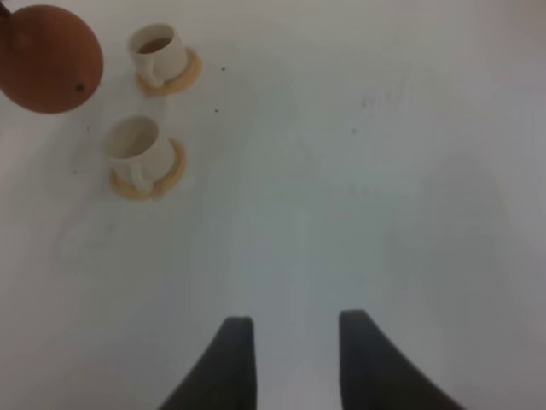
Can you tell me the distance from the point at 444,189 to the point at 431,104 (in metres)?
0.084

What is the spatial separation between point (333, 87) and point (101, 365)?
0.278 metres

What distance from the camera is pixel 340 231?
0.347 m

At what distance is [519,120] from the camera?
1.230ft

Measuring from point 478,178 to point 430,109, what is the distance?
0.075m

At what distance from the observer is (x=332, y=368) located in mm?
293

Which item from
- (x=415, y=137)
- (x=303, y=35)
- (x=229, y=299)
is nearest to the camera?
(x=229, y=299)

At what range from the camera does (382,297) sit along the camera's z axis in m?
0.313

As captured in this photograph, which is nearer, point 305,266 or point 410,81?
point 305,266

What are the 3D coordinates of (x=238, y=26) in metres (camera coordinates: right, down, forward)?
(-0.032, -0.181, 0.516)

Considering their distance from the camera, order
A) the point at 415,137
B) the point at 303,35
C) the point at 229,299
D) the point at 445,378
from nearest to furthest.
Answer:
the point at 445,378, the point at 229,299, the point at 415,137, the point at 303,35

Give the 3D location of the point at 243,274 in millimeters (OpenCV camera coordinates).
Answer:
(-18, 44, 342)

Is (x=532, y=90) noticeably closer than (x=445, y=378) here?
No

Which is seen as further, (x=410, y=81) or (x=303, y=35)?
(x=303, y=35)

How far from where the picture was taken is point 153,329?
1.083 ft

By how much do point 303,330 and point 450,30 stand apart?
300 millimetres

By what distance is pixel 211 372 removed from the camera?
0.090 m

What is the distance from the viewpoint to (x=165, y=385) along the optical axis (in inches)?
12.05

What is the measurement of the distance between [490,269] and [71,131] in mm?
364

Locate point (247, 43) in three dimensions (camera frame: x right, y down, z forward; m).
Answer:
(-0.022, -0.159, 0.497)

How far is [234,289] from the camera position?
13.23 inches

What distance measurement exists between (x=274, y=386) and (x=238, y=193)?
5.80 inches

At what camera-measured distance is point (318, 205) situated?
1.193ft
